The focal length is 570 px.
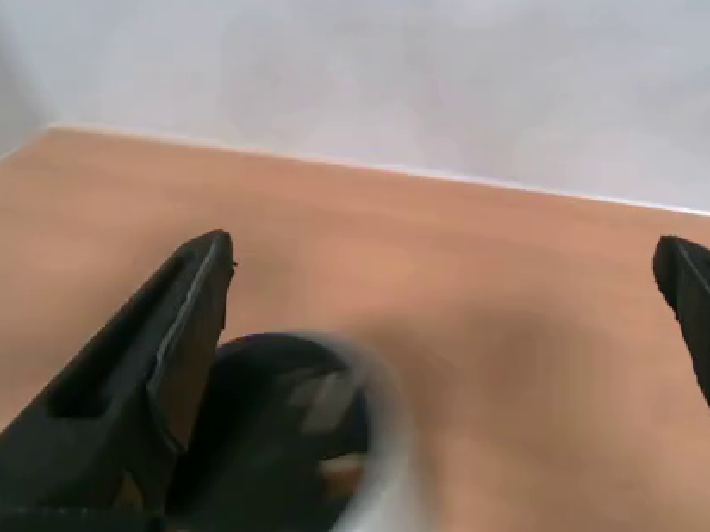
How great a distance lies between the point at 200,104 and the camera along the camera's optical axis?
3.066ft

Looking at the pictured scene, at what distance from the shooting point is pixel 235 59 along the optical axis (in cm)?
83.2

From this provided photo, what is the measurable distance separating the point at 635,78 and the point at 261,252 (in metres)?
0.497

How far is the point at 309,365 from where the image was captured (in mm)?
334

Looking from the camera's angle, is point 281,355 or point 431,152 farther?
point 431,152

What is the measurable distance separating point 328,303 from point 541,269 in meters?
0.248

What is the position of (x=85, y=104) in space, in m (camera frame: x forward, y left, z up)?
(1.081, 0.496, 0.300)

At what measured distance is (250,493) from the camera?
0.284 meters

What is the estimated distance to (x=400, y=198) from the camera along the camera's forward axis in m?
0.779

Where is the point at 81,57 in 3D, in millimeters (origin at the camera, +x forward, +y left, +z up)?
(989, 461, 354)

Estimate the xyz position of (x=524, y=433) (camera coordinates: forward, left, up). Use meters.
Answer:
(0.488, -0.151, -0.149)

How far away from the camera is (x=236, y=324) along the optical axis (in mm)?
660

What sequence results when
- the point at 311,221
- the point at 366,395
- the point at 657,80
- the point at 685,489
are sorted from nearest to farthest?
the point at 366,395, the point at 685,489, the point at 657,80, the point at 311,221

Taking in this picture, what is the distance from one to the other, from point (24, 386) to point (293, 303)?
1.027ft

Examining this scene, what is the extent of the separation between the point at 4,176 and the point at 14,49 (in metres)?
0.231

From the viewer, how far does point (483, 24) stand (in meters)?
0.626

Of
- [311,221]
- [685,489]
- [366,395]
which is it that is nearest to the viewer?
[366,395]

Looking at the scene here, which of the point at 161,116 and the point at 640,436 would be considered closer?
the point at 640,436

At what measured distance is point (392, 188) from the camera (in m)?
0.795

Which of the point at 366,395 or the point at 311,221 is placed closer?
the point at 366,395

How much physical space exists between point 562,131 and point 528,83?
75mm

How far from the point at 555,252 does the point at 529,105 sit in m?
0.184

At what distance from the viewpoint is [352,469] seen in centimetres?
28.1
